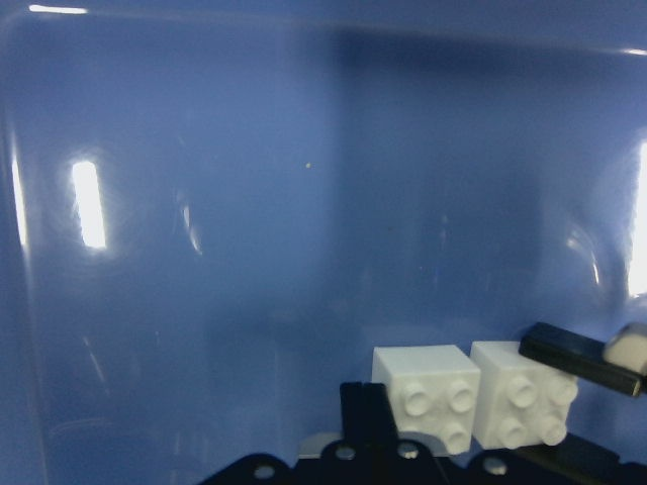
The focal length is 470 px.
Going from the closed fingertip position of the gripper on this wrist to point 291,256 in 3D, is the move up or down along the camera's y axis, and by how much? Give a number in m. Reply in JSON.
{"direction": "up", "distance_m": 0.054}

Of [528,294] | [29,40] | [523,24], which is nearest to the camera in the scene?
[29,40]

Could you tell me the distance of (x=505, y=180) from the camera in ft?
0.542

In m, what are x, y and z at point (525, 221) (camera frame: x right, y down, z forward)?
(0.072, -0.008, 0.171)

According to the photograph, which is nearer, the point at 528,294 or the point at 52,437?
the point at 52,437

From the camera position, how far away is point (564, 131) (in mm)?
165

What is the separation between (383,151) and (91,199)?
0.302 feet

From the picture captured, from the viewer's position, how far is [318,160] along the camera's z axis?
0.496 feet

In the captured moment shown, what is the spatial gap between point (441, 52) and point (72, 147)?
0.117 metres

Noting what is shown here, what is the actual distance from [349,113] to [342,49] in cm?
1.9

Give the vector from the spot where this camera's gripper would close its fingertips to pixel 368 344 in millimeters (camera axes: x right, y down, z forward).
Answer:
(3, -21, 10)

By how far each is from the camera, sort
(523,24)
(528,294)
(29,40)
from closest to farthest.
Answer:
1. (29,40)
2. (523,24)
3. (528,294)

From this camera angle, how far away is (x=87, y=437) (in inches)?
6.22

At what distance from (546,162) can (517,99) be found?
25 millimetres

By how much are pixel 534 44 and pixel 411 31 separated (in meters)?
0.043

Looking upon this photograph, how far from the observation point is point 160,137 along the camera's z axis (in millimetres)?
141

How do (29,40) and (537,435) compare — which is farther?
(537,435)

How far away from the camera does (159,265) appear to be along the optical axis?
5.88 inches

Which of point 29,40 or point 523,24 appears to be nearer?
point 29,40

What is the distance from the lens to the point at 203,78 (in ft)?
0.457

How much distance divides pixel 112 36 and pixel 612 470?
20.7 cm

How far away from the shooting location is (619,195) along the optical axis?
17.5 centimetres

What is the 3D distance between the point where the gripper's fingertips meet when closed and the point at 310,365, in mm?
24

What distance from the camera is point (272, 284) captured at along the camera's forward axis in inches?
6.23

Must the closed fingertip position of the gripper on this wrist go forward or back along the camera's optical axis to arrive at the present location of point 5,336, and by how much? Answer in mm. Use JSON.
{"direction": "back", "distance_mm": 21}

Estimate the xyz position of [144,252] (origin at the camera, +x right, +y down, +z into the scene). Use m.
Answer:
(-0.057, 0.002, 0.148)

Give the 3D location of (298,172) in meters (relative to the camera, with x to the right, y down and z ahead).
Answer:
(-0.009, -0.023, 0.151)
